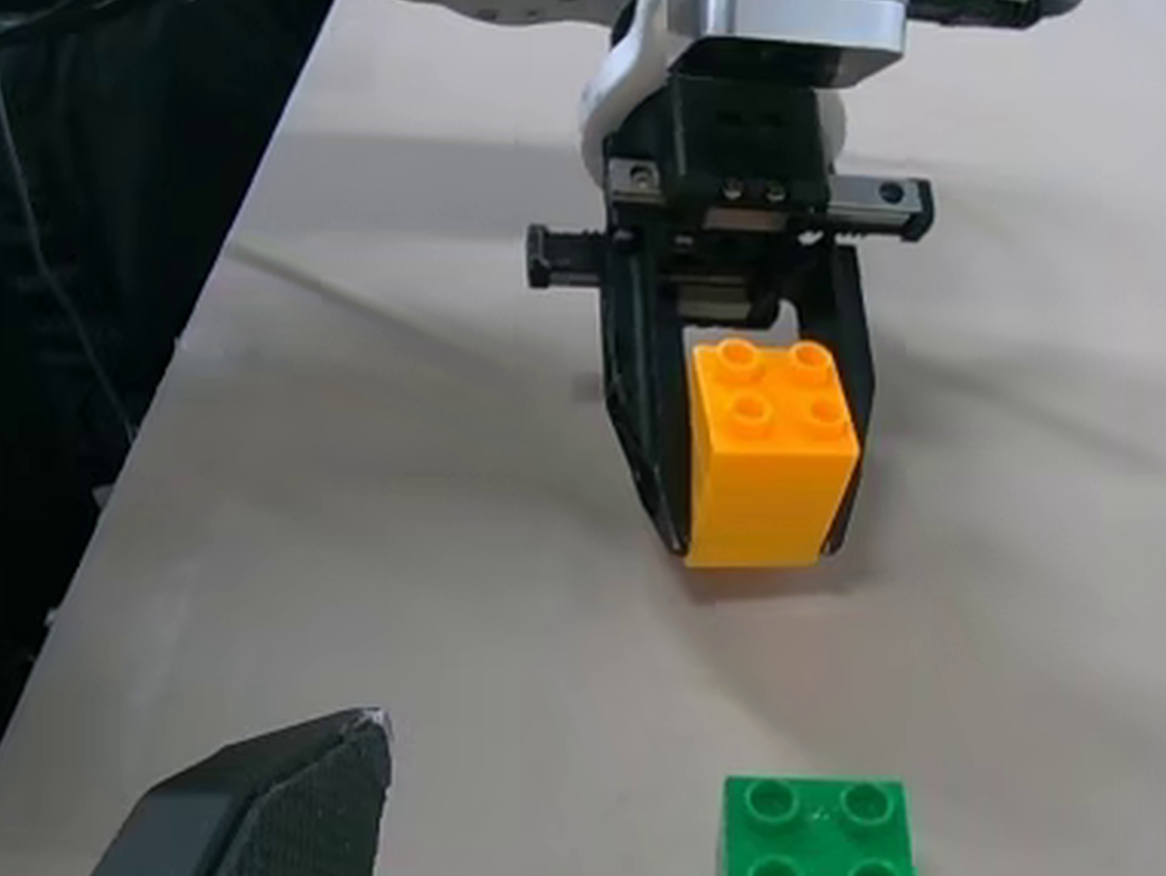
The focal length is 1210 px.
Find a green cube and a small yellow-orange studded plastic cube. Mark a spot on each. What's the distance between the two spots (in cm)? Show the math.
Green cube: pixel (815, 859), depth ≈ 18.7 cm
Small yellow-orange studded plastic cube: pixel (775, 445), depth ≈ 24.0 cm
Offset in the image plane ≈ 7.1 cm
Depth offset = 24.0 − 18.7 = 5.3 cm
Total distance = √(offset in the image plane² + depth offset²) = √(7.1² + 5.3²) = 8.9 cm
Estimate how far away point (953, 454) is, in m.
0.319
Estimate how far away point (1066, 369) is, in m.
0.348
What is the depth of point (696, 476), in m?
0.254
